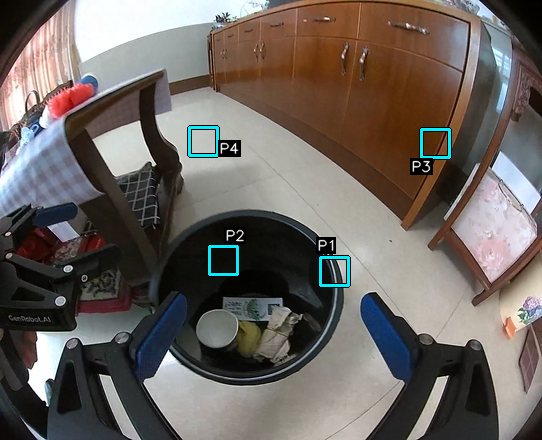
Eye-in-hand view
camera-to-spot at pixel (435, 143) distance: 40 cm
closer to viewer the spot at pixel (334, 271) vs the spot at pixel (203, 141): the spot at pixel (334, 271)
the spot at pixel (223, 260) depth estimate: 36 cm
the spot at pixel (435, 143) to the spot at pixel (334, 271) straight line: 50 cm
